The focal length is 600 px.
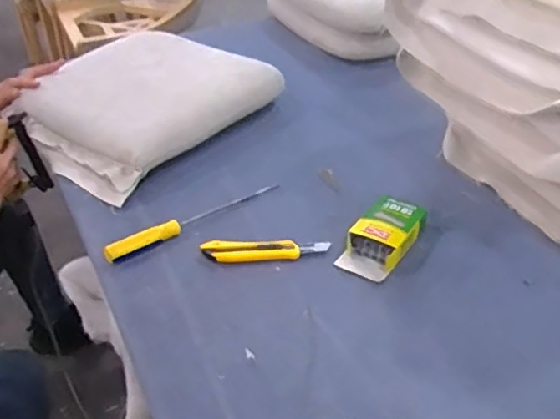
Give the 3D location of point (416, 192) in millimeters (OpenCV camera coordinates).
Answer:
(228, -27, 1019)

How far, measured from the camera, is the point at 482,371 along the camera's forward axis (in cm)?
70.9

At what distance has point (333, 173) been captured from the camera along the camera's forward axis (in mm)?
1056

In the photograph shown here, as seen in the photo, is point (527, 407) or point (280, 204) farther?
point (280, 204)

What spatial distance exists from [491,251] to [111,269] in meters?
0.569

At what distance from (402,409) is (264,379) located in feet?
0.538

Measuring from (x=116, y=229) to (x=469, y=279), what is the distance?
21.49 inches

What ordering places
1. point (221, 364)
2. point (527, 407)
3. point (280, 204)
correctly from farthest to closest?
1. point (280, 204)
2. point (221, 364)
3. point (527, 407)

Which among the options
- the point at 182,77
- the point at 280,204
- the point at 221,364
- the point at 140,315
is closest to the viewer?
the point at 221,364

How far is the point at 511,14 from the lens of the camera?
777 mm

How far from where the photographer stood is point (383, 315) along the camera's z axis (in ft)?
2.588

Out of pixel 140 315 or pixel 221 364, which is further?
pixel 140 315

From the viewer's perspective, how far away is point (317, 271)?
0.851 meters

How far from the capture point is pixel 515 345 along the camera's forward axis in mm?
741

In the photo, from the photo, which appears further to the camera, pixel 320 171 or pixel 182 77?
pixel 182 77

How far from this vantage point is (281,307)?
31.50 inches

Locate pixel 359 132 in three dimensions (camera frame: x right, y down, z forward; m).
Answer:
(0.150, -0.144, 1.156)

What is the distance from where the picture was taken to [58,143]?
3.744 ft

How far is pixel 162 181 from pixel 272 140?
23.4cm

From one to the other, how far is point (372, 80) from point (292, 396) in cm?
82.9

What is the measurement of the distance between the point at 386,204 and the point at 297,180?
0.172 m

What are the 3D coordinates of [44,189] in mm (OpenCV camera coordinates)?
(-525, -44, 1328)

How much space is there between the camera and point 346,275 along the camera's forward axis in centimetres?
85.0
